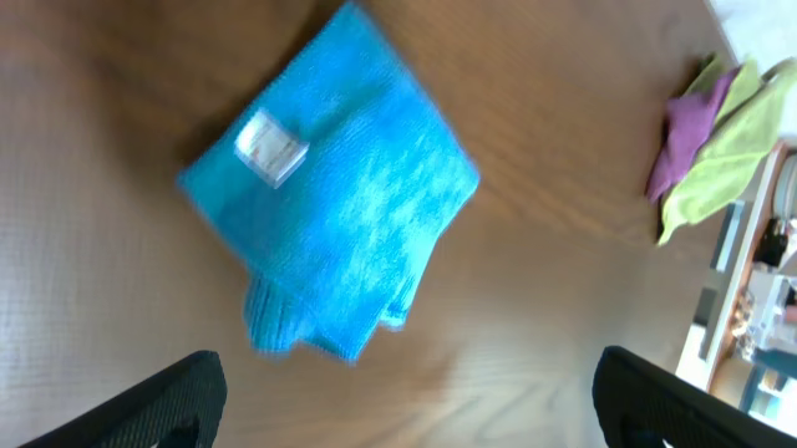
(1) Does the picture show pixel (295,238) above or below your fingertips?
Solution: above
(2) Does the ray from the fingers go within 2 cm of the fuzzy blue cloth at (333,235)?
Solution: no
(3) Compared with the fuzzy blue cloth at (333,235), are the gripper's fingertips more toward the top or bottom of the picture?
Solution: bottom
